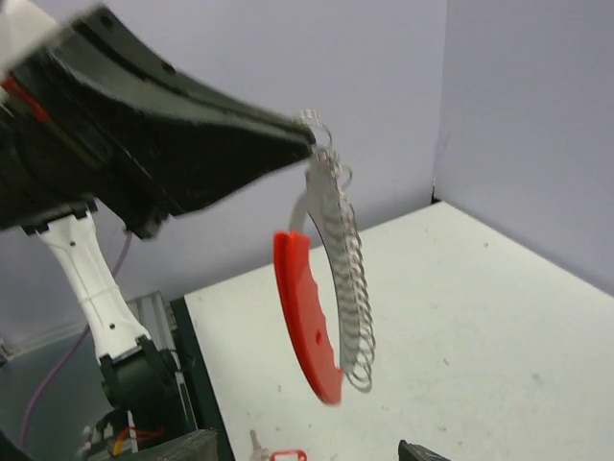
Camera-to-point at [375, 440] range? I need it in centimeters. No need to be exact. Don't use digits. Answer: forty-seven centimetres
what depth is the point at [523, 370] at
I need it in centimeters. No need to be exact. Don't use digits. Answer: fifty-two centimetres
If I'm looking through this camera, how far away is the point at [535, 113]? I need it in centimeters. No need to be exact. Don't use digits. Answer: sixty-four centimetres
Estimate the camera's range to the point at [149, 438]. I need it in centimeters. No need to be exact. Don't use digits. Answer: forty-eight centimetres
